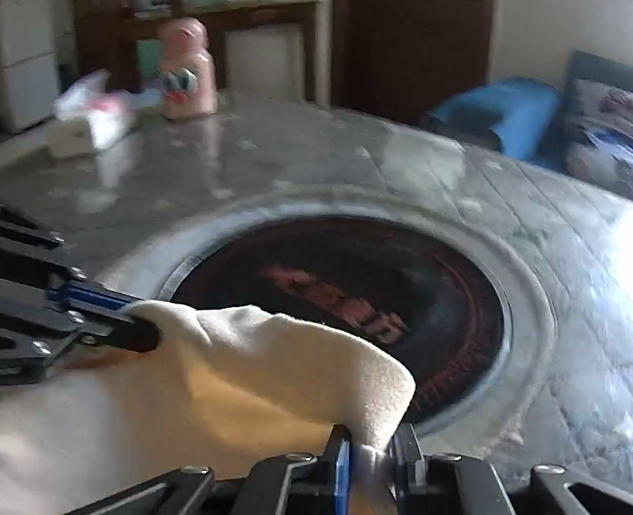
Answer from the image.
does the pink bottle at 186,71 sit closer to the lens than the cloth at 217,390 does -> No.
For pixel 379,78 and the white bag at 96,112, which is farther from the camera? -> pixel 379,78
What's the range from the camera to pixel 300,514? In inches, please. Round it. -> 3
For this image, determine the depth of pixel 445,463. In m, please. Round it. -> 0.09
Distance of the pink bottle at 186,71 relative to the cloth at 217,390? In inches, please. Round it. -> 24
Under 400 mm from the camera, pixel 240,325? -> Yes.
